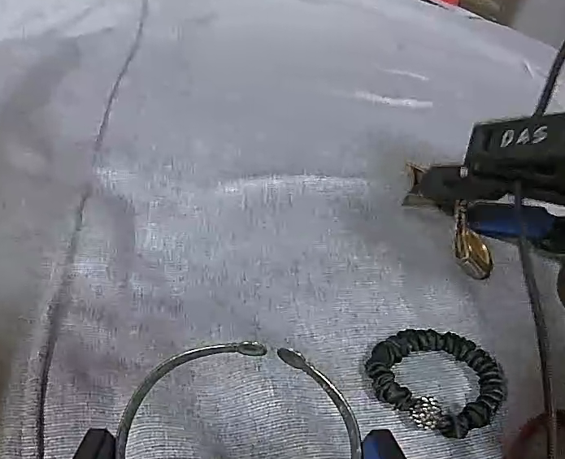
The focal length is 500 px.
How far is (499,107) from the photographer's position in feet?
1.378

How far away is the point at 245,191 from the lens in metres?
0.279

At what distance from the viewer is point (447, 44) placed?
1.734 feet

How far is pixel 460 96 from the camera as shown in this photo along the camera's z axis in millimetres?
417

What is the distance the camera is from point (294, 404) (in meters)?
0.183

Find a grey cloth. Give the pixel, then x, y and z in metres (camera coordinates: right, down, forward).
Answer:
(236, 96), at (-0.032, -0.099, 0.361)

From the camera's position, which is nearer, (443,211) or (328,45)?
(443,211)

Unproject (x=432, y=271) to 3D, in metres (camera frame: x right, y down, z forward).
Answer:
(0.077, 0.020, 0.247)

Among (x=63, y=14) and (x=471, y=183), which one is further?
(x=63, y=14)

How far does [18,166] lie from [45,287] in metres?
0.094

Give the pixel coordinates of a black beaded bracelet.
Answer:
(436, 382)

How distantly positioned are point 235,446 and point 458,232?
0.538ft

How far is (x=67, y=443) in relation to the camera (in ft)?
0.507

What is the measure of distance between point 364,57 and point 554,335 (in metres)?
0.315

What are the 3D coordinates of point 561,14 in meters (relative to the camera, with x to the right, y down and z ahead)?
(0.665, -0.537, 0.981)

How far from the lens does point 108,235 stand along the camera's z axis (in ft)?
0.794

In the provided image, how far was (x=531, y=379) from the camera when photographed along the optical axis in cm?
20.6

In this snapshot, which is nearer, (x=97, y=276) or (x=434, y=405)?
(x=434, y=405)

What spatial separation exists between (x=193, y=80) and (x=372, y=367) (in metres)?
0.269
